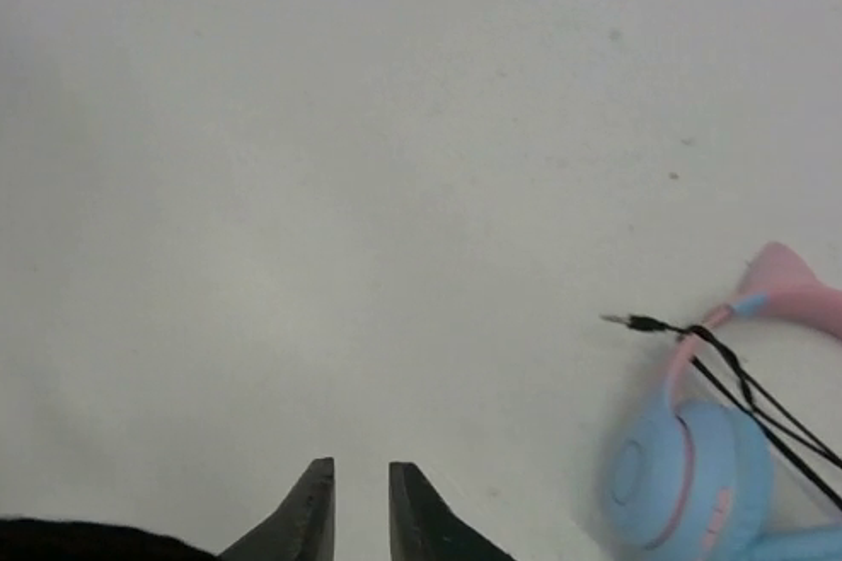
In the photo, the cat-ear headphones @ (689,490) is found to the right of the gripper.
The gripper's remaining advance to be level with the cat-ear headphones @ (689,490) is 8 cm.
